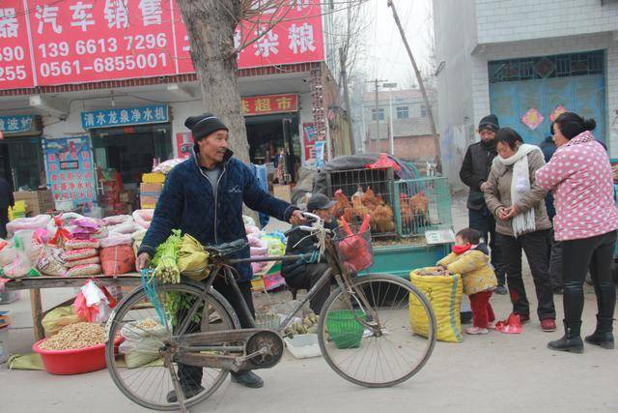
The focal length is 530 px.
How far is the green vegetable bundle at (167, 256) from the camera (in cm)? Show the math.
Opposite edges: (173, 229), (169, 283)
Actual size ≈ 33.1 cm
Size in the image = √((173 - 169)² + (283 - 229)²) = 54 px
Depth = focal length · actual size / size in the image = 530 · 33.1 / 54 = 324.9 cm
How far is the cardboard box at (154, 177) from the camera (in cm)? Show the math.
Opposite edges: (141, 177), (165, 178)
Actual size ≈ 34.7 cm
Size in the image = √((165 - 141)² + (178 - 177)²) = 24 px
Depth = focal length · actual size / size in the image = 530 · 34.7 / 24 = 766.3 cm
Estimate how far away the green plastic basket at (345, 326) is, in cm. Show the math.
Opposite edges: (345, 309), (345, 349)
Actual size ≈ 28.6 cm
Size in the image = 349 - 309 = 40 px
Depth = focal length · actual size / size in the image = 530 · 28.6 / 40 = 378.9 cm
